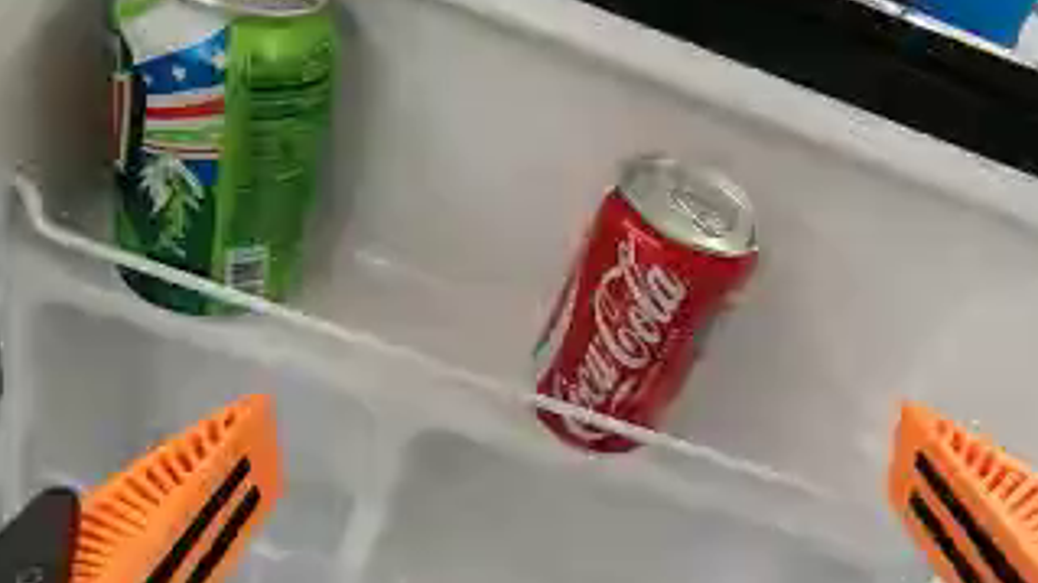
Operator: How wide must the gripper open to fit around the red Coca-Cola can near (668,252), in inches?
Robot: 2 inches
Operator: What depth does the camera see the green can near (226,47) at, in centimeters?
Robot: 22 centimeters
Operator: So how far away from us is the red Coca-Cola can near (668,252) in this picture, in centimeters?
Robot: 24 centimeters
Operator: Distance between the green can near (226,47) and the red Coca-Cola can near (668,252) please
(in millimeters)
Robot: 142 millimeters
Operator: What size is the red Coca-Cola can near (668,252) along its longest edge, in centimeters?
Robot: 9 centimeters
